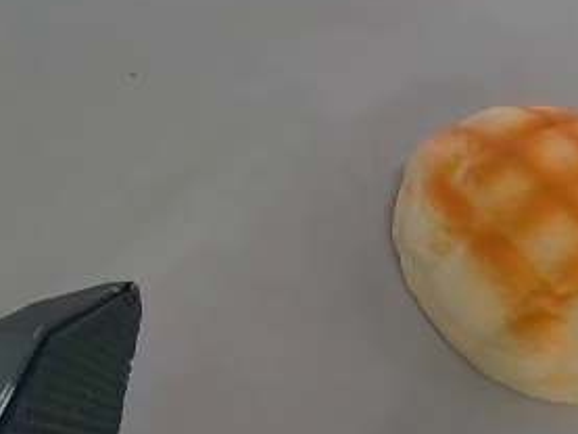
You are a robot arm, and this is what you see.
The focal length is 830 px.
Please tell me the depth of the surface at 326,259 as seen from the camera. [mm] Around 224 mm
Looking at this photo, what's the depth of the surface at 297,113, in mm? Around 255 mm
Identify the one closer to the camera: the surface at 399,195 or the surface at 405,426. The surface at 405,426
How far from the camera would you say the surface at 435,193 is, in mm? Around 225 mm
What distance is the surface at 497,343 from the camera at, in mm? Around 209 mm
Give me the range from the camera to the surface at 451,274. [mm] Around 214 mm
